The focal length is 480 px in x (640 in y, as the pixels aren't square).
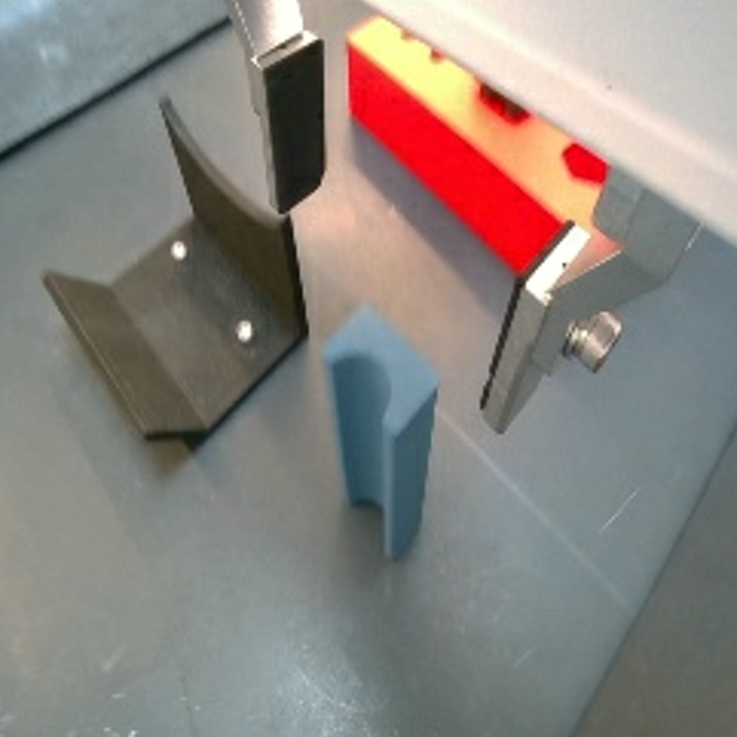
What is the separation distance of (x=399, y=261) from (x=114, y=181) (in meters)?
0.23

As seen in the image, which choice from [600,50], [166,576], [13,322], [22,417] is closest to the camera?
[600,50]

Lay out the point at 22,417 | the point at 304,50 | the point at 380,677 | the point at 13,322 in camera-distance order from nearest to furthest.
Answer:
1. the point at 304,50
2. the point at 380,677
3. the point at 22,417
4. the point at 13,322

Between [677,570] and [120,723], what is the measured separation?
0.26 m

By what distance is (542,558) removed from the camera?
9.42 inches

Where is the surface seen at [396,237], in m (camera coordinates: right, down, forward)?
(0.019, -0.070, 0.340)

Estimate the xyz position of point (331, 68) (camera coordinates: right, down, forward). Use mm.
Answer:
(-33, -205, 436)

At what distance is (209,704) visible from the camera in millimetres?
213

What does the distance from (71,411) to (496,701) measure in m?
0.26

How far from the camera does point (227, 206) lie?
11.21 inches

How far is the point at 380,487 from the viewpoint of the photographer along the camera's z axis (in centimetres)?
23.8

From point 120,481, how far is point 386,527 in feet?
0.51

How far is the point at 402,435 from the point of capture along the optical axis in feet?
0.53

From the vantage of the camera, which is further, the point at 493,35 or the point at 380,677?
the point at 380,677

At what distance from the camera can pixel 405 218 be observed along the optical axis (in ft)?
1.14

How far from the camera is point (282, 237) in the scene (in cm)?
24.8

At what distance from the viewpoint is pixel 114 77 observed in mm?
424

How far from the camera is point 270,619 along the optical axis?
0.23m

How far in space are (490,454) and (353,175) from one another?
0.646ft

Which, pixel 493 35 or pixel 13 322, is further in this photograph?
pixel 13 322

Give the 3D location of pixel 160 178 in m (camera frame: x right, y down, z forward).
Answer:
(-0.164, -0.113, 0.375)

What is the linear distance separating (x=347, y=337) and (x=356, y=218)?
7.45 inches
